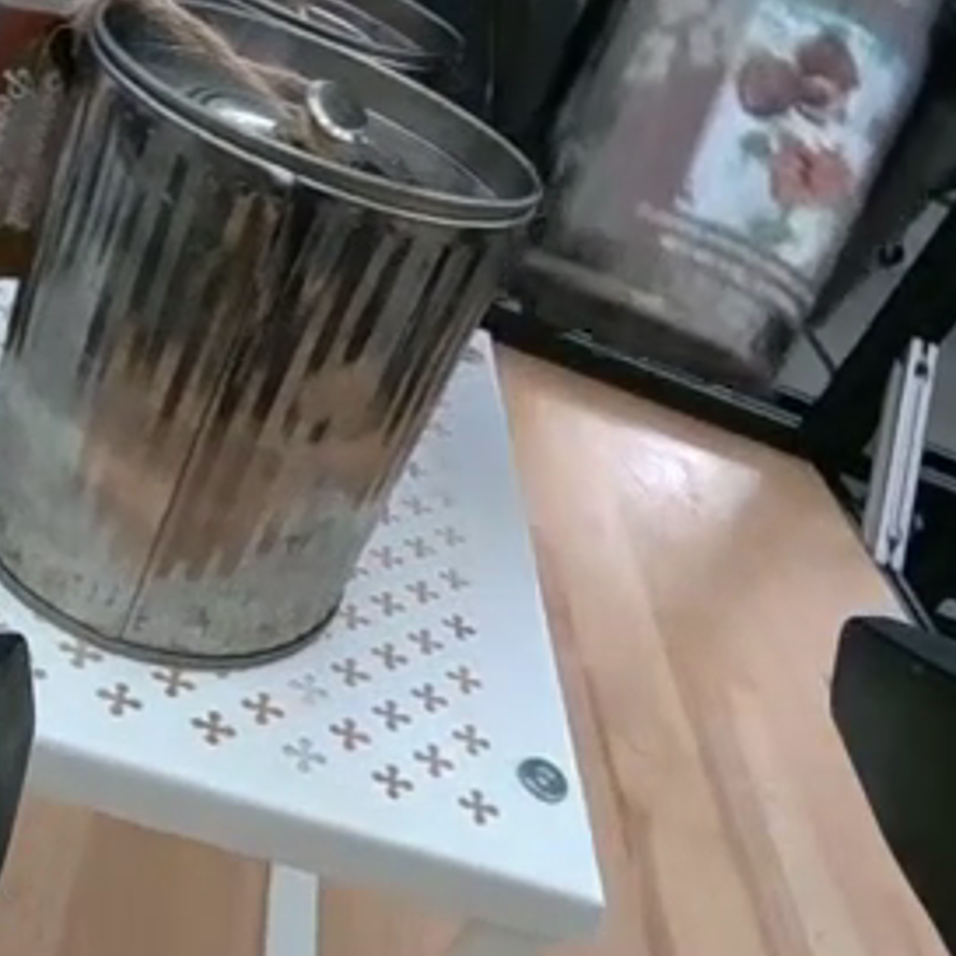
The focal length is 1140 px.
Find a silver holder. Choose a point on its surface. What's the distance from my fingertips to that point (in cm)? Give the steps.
Where the fingertips would meet: pixel (426, 666), depth ~ 11.0 cm
Silver holder: pixel (243, 355), depth ~ 16.3 cm
Forward = object depth - fingertip depth = 16.3 - 11.0 = 5.3 cm
Right of the fingertips ~ -2.1 cm
Down from the fingertips ~ -3.5 cm
Straight-line distance = sqrt(forward**2 + right**2 + down**2) = sqrt(5.3**2 + (-2.1)**2 + (-3.5)**2) = 6.7 cm
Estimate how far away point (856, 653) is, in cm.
10.4
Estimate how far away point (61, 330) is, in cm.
17.3
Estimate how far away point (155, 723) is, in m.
0.18
